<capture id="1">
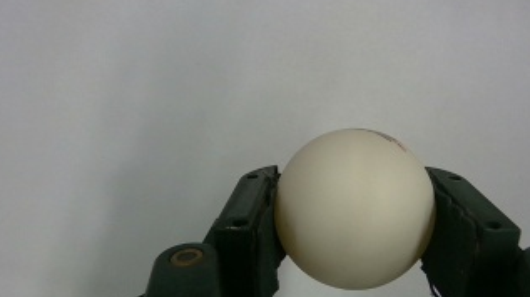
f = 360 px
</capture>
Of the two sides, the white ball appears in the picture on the right.
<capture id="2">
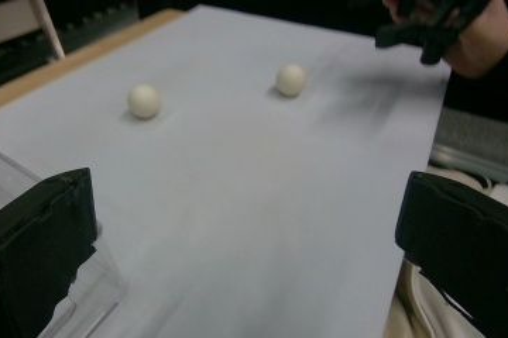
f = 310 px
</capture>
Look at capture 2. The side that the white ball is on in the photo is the left.
